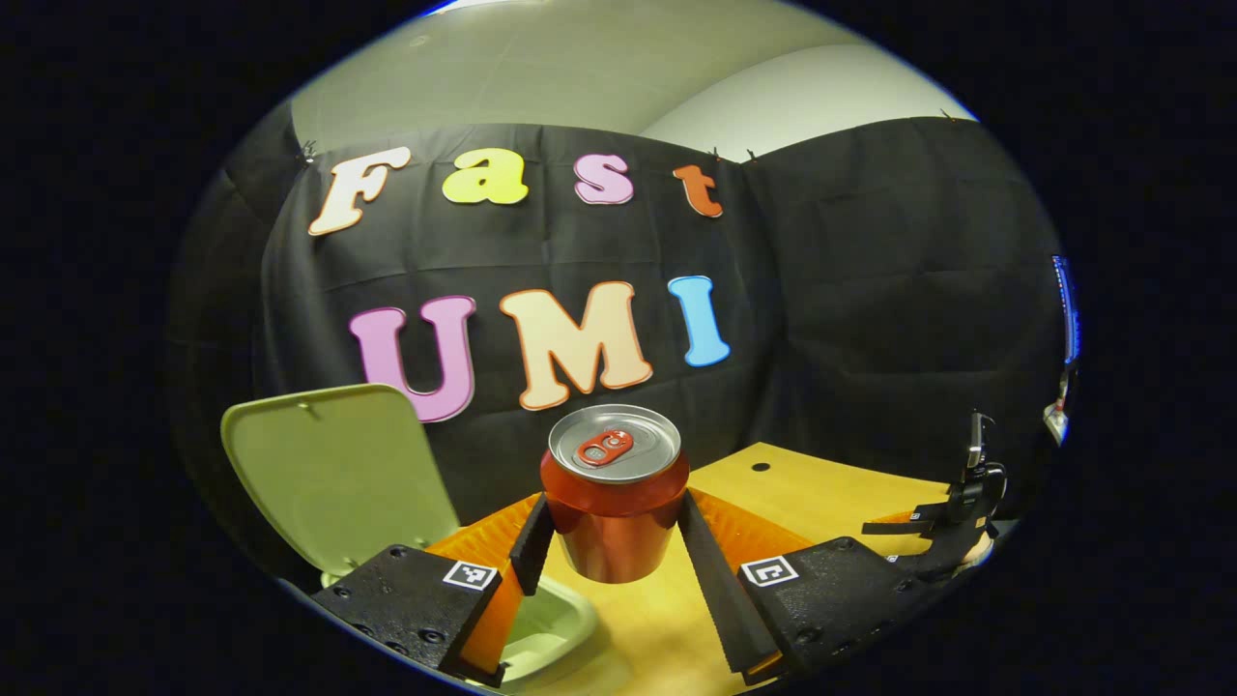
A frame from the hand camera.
Input: Is the lid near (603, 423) too wide to be grasped by fingers that can open only to 33 mm? True or false?
Output: True
Input: Hey, the place where the can near (612, 462) is: how would the lid near (603, 423) have to move to get there, in the camera's left/right, up/down and forward/back? Report lengths in millimeters.
Output: Right: 4 mm; down: 11 mm; back: 17 mm
